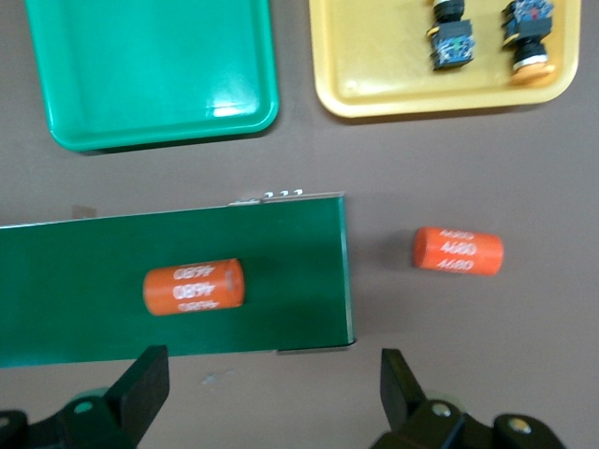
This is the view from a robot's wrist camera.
[request] Express the location of the orange cylinder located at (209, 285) relative to the camera as a 3D vector in cm, with the axes being x right, y down, z forward.
[reply] (-8.6, 5.5, 33.6)
